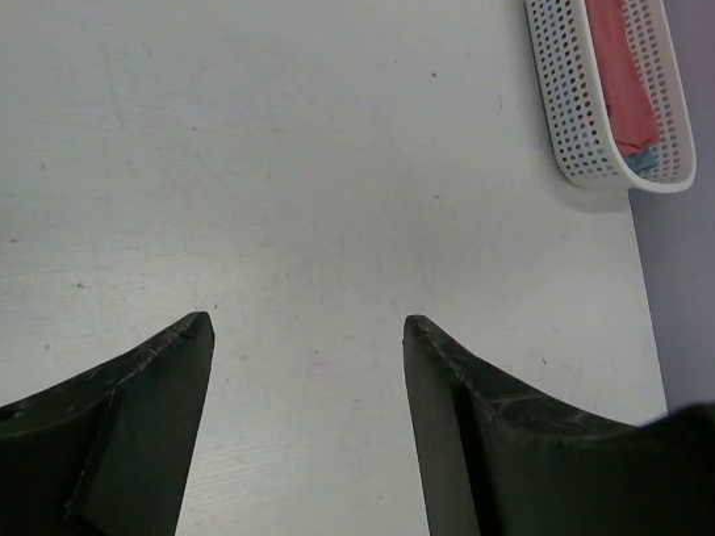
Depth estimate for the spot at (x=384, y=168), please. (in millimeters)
503
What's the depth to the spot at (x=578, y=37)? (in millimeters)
613
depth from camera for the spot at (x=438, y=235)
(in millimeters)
535
